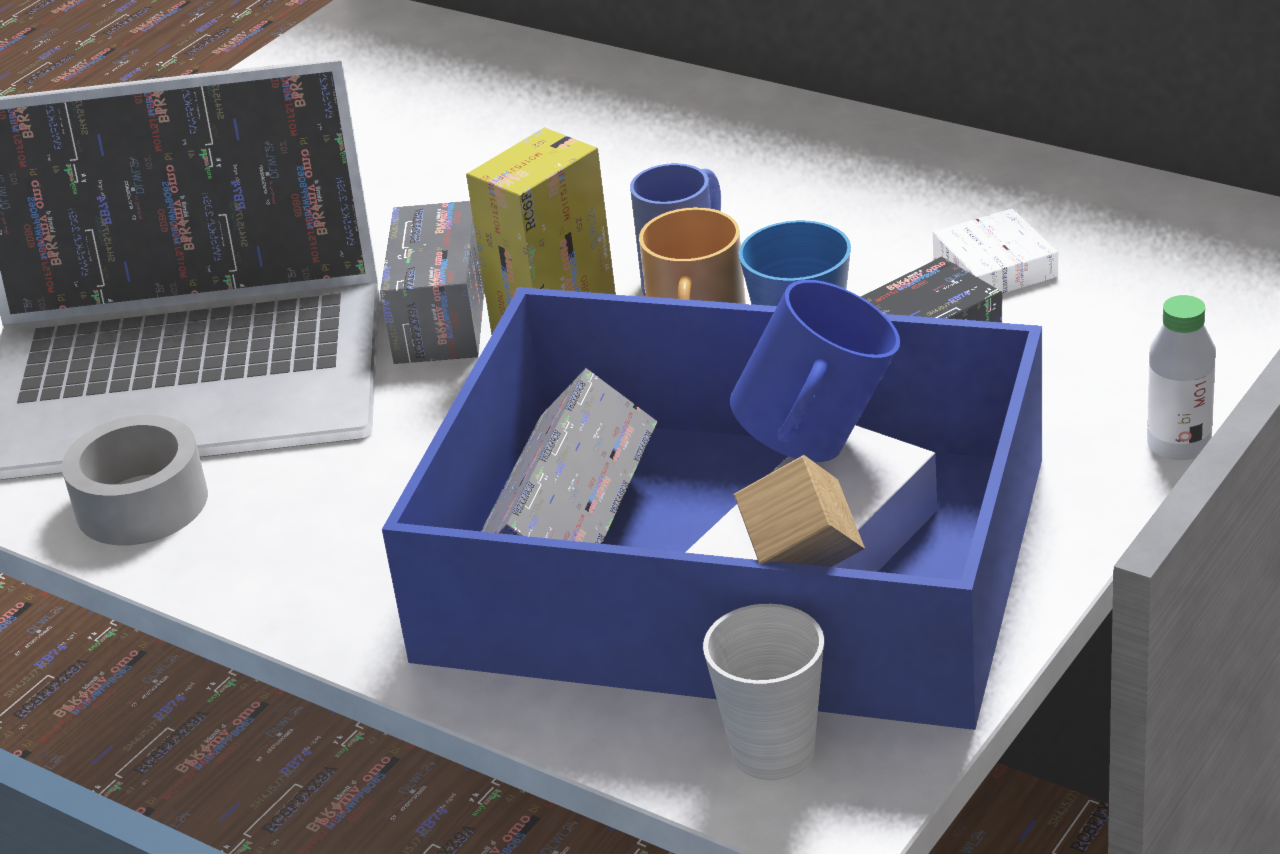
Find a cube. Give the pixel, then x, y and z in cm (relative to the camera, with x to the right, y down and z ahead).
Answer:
(799, 516), at (10.3, 5.8, 160.3)

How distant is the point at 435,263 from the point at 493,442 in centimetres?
23.9

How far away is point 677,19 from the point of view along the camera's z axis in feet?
7.904

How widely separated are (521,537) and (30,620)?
63.22 inches

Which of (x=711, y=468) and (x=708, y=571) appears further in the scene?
(x=711, y=468)

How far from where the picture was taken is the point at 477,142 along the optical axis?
2345mm

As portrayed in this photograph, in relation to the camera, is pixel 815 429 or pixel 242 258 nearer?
pixel 815 429

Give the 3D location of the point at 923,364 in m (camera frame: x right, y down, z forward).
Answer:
(0.209, -0.046, 1.835)

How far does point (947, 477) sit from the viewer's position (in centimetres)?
185.4

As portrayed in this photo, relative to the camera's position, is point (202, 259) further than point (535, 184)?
Yes

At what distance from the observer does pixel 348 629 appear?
178.3cm

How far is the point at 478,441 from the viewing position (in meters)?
1.824

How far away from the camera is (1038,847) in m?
2.625

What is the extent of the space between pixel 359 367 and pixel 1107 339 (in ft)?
1.981

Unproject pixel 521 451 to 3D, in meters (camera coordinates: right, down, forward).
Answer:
(-0.091, 0.019, 1.921)

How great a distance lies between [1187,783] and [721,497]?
0.558 metres

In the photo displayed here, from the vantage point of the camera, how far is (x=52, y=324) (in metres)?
2.133

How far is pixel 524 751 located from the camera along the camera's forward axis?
1.662 meters
